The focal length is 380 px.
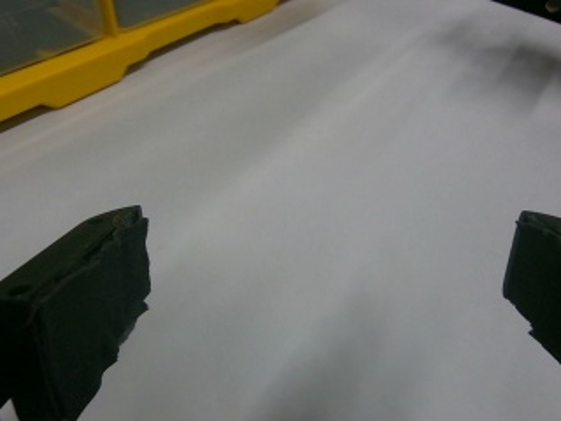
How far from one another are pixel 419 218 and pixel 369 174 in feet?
0.141

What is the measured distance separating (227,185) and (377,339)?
0.384 feet

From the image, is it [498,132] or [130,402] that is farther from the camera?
[498,132]

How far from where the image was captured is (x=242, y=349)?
0.163 meters

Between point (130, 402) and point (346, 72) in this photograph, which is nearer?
point (130, 402)

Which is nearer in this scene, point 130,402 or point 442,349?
point 130,402

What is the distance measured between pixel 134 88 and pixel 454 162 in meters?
0.233

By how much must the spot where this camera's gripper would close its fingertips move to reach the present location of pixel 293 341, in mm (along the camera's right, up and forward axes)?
(-7, -50, 54)

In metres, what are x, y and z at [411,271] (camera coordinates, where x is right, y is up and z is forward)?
(0.069, -0.032, 0.199)

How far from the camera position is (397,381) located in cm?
16.1

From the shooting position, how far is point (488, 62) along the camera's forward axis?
1.213 ft

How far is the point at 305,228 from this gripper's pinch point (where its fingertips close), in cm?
9.6

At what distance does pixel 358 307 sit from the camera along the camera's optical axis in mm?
182

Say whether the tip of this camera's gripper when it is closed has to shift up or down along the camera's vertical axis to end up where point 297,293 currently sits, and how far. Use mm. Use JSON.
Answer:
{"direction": "down", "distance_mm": 32}

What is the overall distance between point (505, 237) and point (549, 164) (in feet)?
0.320

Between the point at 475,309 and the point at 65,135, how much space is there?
252 millimetres

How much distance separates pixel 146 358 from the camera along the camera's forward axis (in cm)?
15.6

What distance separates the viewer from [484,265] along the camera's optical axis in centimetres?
20.7

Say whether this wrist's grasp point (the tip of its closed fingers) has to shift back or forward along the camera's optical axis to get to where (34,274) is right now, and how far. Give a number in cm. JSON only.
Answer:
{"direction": "back", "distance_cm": 5.0}

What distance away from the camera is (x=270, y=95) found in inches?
11.34

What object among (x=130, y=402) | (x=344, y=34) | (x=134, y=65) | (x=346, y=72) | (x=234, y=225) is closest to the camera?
(x=130, y=402)

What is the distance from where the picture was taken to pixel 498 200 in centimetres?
24.2

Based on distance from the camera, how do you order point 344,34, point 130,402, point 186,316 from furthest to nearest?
point 344,34 → point 186,316 → point 130,402

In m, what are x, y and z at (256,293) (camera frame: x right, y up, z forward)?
(-0.011, -0.039, 0.180)

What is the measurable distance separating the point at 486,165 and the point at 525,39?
25.5cm

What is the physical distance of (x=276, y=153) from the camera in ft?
0.806

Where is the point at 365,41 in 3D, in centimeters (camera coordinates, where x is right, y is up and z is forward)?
(8.3, 16.5, 36.7)
